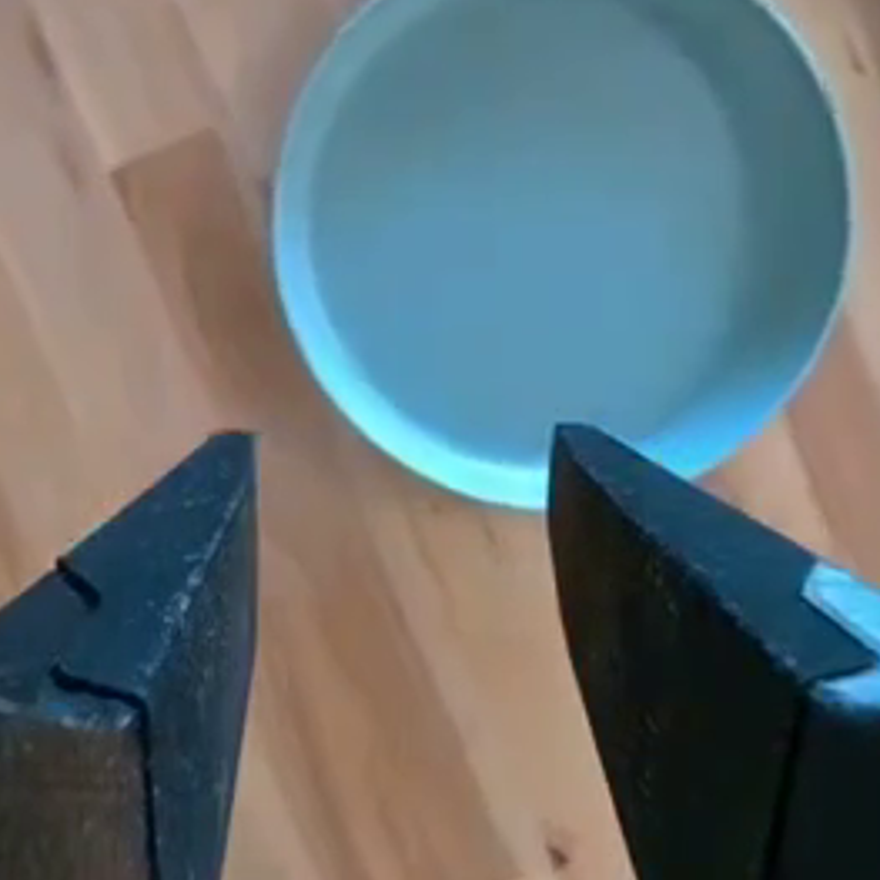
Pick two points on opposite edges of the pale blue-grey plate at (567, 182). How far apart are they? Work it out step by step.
True span ≈ 18.7 cm
Edge pixels: (275, 269), (845, 153)
Apparent span = √((845 − 275)² + (269 − 153)²) = 582 px
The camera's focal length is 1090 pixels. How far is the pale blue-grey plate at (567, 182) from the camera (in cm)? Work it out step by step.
Distance from the camera = focal length × true span ÷ apparent span = 1090 × 18.7 ÷ 582 = 35.0 cm
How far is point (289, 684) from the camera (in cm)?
38.1
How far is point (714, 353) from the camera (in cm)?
37.3
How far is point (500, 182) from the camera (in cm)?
36.7
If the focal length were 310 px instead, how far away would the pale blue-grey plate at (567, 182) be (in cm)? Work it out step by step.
Distance from the camera = focal length × true span ÷ apparent span = 310 × 18.7 ÷ 582 = 10.0 cm
